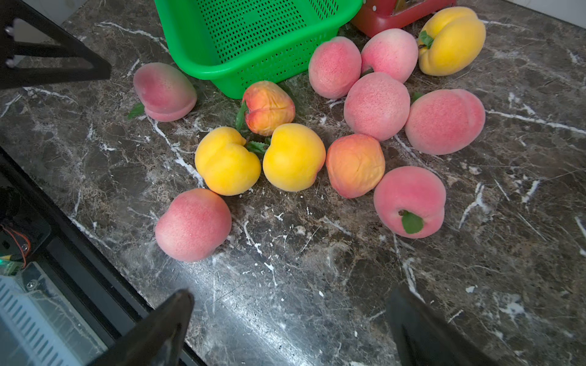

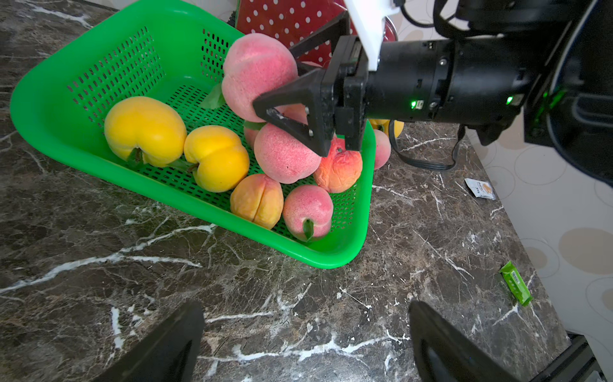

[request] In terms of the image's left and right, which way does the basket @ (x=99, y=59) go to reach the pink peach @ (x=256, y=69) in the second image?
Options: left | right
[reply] right
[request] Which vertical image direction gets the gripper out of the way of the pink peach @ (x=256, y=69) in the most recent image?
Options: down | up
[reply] down
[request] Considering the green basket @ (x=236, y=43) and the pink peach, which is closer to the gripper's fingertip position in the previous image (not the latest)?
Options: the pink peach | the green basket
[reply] the pink peach
